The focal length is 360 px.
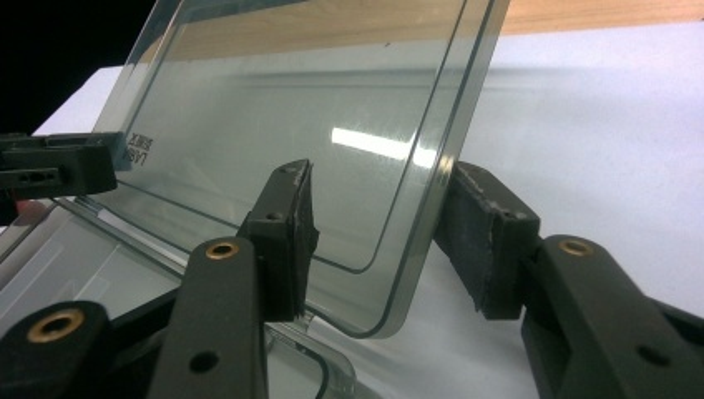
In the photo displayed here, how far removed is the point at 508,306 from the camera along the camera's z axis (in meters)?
0.07

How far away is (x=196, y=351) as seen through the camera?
4.6cm

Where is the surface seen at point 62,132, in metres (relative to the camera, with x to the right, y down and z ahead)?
(-0.286, -0.068, 0.354)

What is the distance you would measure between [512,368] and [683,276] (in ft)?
0.16

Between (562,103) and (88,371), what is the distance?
0.496 ft

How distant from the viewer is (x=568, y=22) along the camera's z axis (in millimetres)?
182

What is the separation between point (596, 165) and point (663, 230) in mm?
26

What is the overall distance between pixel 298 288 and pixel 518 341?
65 mm

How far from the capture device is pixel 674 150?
105 millimetres

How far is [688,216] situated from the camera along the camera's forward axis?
9.5cm

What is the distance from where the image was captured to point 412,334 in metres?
0.11

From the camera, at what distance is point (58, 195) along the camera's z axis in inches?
6.79

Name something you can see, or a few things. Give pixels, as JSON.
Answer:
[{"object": "lid", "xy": [291, 107]}]

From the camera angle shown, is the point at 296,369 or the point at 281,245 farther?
the point at 296,369

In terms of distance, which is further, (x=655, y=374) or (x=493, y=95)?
(x=493, y=95)

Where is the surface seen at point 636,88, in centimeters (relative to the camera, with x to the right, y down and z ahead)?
(9.7, -3.8, 12.2)

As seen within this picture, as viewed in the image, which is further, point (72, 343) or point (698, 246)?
point (698, 246)

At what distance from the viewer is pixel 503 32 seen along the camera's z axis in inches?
7.86
